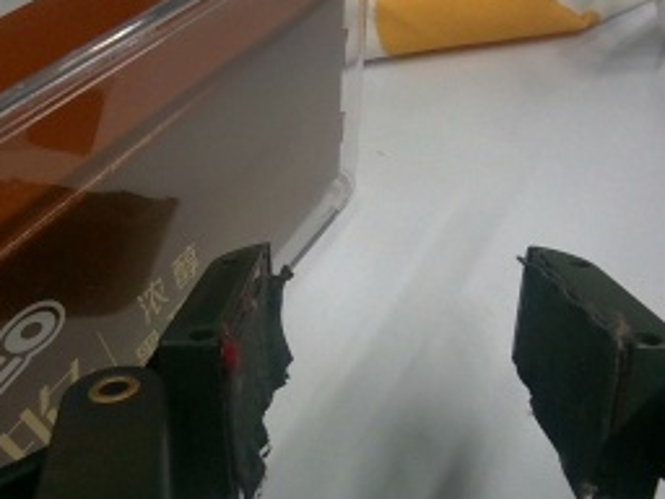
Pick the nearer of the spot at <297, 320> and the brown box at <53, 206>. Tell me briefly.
the brown box at <53, 206>
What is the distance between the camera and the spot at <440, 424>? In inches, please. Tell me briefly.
Maybe 4.7 in.
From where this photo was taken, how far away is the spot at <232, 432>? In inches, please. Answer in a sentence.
I'd estimate 2.7 in.
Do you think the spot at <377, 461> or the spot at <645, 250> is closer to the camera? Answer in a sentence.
The spot at <377, 461> is the nearer one.
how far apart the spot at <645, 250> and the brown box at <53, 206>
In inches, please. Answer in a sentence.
I get 5.7 in.
